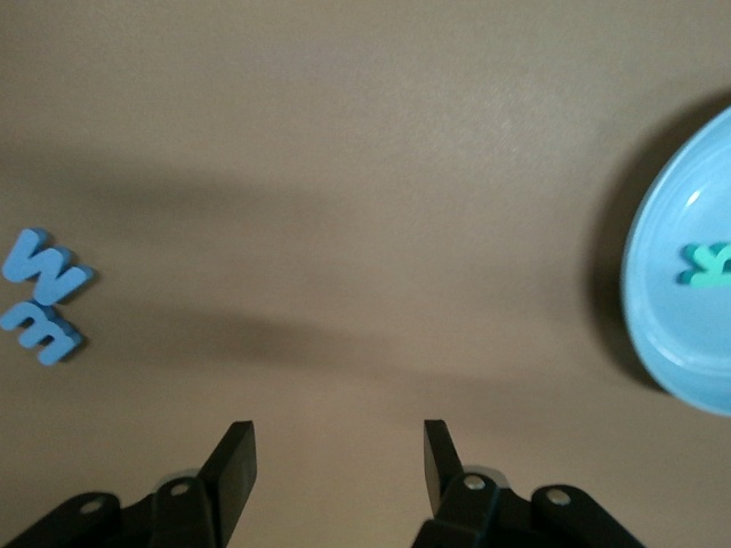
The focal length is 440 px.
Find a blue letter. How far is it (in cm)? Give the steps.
Position in the image: (47, 324)
Opposite edges: (24, 347), (55, 313)
Apparent span = sqrt((55 - 24)^2 + (347 - 313)^2) = 46 px
Real span: about 2.6 cm
Depth = focal length * real span / apparent span = 440 * 2.6 / 46 = 24.9 cm
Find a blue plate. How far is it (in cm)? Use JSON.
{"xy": [676, 268], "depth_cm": 26.0}
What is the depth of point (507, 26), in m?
0.227
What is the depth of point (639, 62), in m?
0.236
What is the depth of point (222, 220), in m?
0.244
